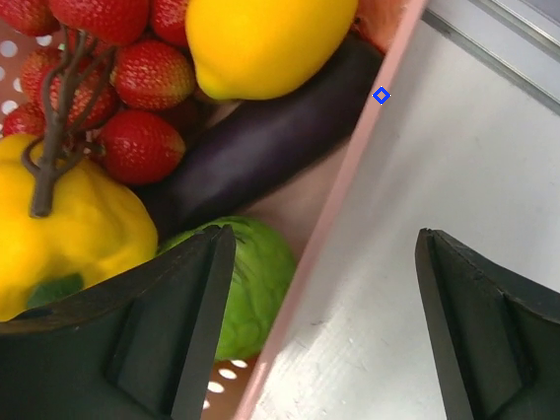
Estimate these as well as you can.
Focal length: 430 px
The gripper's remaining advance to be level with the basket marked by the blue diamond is 5.9 centimeters.
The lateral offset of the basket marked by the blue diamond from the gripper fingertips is 2.3 centimeters to the right.
